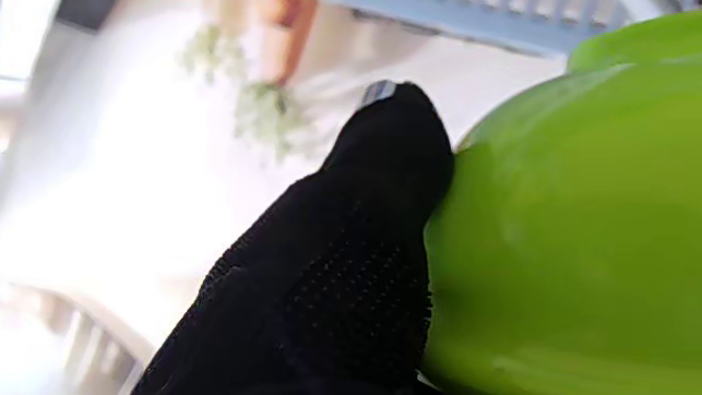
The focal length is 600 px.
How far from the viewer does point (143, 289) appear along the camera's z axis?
998mm

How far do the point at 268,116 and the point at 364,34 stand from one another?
0.638 ft

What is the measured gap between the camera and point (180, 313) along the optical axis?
0.940m

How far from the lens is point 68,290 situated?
3.694 ft

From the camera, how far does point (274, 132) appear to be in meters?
0.867

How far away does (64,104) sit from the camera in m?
1.117

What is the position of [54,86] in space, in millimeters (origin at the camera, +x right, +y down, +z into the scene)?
(-515, -199, 1151)

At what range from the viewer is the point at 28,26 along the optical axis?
1.793 meters

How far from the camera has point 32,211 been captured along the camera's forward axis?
1144mm

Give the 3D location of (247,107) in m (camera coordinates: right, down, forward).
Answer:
(-0.145, -0.132, 0.903)

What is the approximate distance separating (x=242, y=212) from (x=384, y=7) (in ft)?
1.611

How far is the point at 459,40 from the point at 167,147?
519mm

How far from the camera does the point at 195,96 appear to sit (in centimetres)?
95.1

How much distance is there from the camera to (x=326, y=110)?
0.803 meters

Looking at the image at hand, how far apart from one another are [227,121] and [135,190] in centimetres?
20.3

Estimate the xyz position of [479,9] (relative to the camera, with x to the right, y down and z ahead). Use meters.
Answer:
(0.091, -0.133, 0.408)
